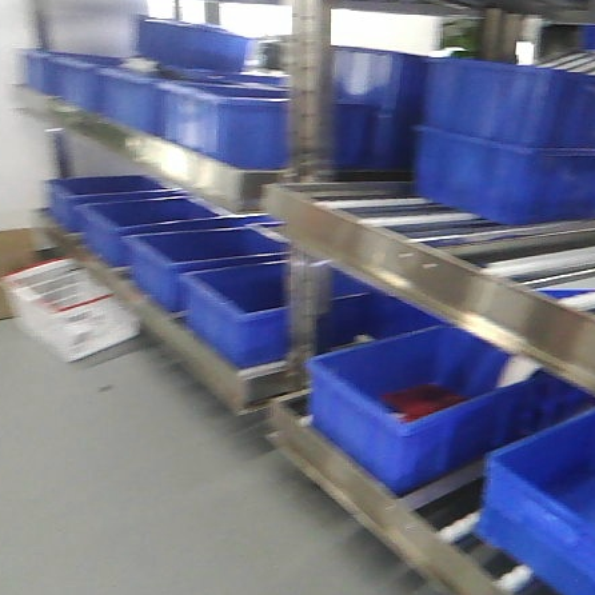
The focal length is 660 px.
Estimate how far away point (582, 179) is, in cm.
150.2
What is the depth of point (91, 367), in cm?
246.7
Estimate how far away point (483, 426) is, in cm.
144.1
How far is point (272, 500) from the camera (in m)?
1.850
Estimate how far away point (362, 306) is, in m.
1.969
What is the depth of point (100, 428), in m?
2.132
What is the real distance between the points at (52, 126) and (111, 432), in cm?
171.8
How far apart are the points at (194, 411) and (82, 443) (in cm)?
35.5
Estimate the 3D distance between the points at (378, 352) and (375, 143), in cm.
61.7
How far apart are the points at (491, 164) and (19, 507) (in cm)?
158.2
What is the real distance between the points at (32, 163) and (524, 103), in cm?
253.1
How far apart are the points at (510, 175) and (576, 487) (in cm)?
71.1
